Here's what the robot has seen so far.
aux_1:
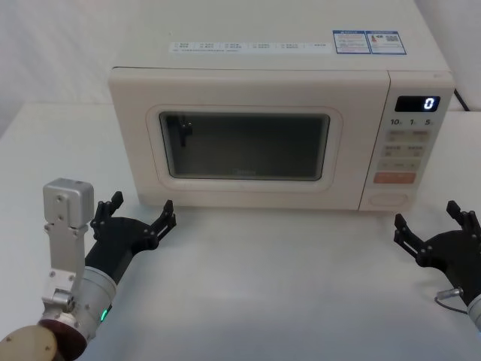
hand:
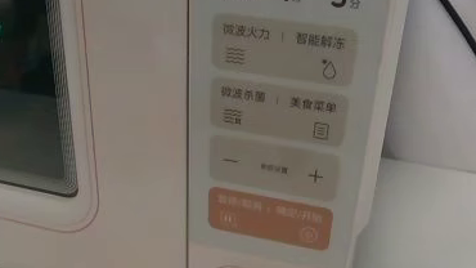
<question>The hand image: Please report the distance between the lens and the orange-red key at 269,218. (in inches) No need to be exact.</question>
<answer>9</answer>
